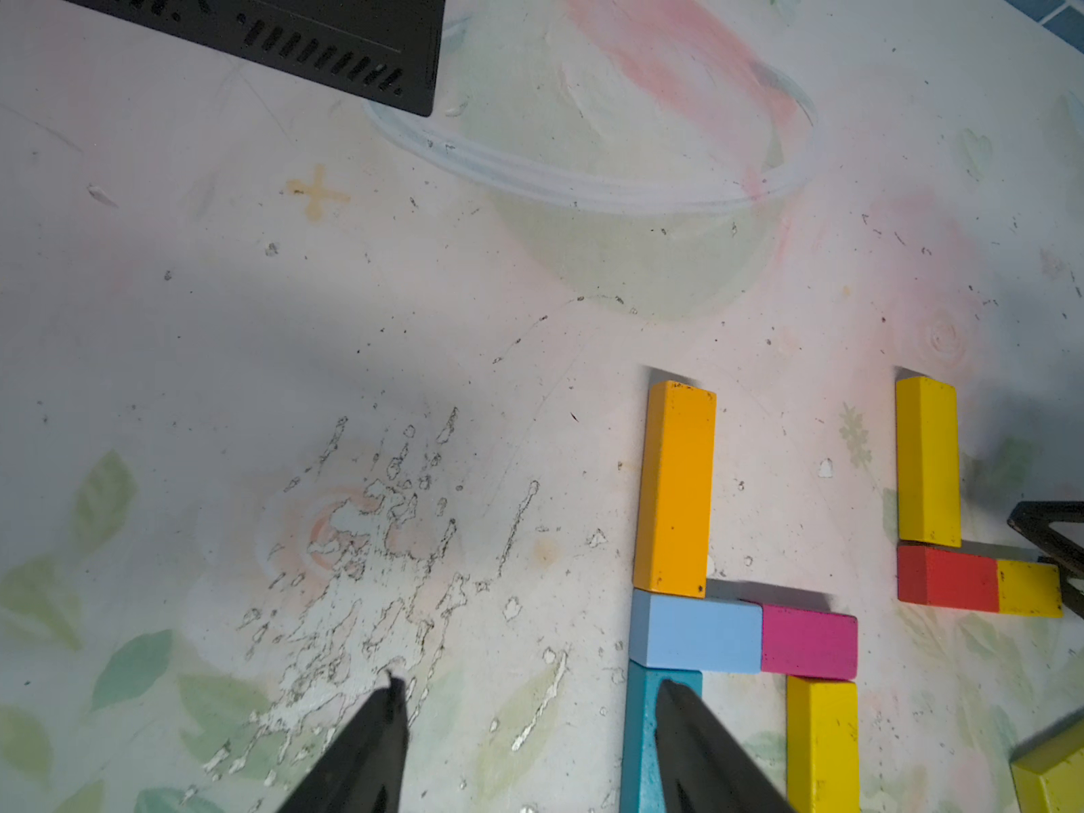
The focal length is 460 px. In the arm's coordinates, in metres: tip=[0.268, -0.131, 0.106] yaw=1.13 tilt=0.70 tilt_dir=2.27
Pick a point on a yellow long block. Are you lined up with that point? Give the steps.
Yellow long block: pixel (677, 430)
Where the gripper would land, going straight down: (456, 595)
Offset right in the image ≈ 0.096 m
Offset up in the image ≈ 0.065 m
Image right, in the arm's axes = (cos(yaw), sin(yaw)) = (cos(1.13), sin(1.13)) = (0.427, 0.904)
Image up, in the arm's axes = (-sin(yaw), cos(yaw)) = (-0.904, 0.427)
Move = offset right × image right + offset up × image up = 0.096 × (0.427, 0.904) + 0.065 × (-0.904, 0.427) = (-0.018, 0.115) m
Target = tip + move = (0.268, -0.131) + (-0.018, 0.115) = (0.250, -0.016) m
Distance to move = √((-0.018)² + 0.115²) = 0.116 m
Lined up (within 0.02 m)? 0.116 ≥ 0.02, so no
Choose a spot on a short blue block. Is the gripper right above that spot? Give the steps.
Short blue block: pixel (687, 633)
Where the gripper would land, going straight down: (456, 595)
Offset right in the image ≈ 0.097 m
Offset up in the image ≈ -0.018 m
Image right, in the arm's axes = (cos(yaw), sin(yaw)) = (cos(1.13), sin(1.13)) = (0.427, 0.904)
Image up, in the arm's axes = (-sin(yaw), cos(yaw)) = (-0.904, 0.427)
Move = offset right × image right + offset up × image up = 0.097 × (0.427, 0.904) + (-0.018) × (-0.904, 0.427) = (0.058, 0.080) m
Target = tip + move = (0.268, -0.131) + (0.058, 0.080) = (0.326, -0.051) m
Distance to move = √(0.058² + 0.080²) = 0.099 m
Lined up (within 0.02 m)? 0.099 ≥ 0.02, so no
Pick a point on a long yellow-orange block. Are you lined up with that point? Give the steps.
Long yellow-orange block: pixel (926, 399)
Where the gripper would land, going straight down: (456, 595)
Offset right in the image ≈ 0.266 m
Offset up in the image ≈ 0.089 m
Image right, in the arm's axes = (cos(yaw), sin(yaw)) = (cos(1.13), sin(1.13)) = (0.427, 0.904)
Image up, in the arm's axes = (-sin(yaw), cos(yaw)) = (-0.904, 0.427)
Move = offset right × image right + offset up × image up = 0.266 × (0.427, 0.904) + 0.089 × (-0.904, 0.427) = (0.033, 0.278) m
Target = tip + move = (0.268, -0.131) + (0.033, 0.278) = (0.301, 0.147) m
Distance to move = √(0.033² + 0.278²) = 0.280 m
Lined up (within 0.02 m)? 0.280 ≥ 0.02, so no
